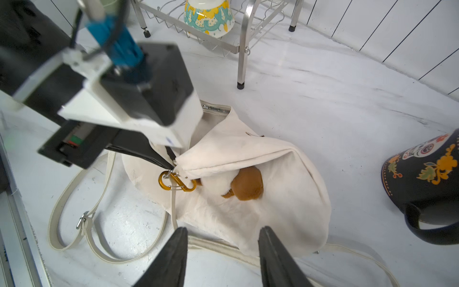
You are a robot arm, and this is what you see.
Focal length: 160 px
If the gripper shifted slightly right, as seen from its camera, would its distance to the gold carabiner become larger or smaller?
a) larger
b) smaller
a
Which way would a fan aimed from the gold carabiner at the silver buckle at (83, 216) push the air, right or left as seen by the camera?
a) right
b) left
b
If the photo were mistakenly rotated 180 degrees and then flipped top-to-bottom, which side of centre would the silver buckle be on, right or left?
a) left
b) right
b
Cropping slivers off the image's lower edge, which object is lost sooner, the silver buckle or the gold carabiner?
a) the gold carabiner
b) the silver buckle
b
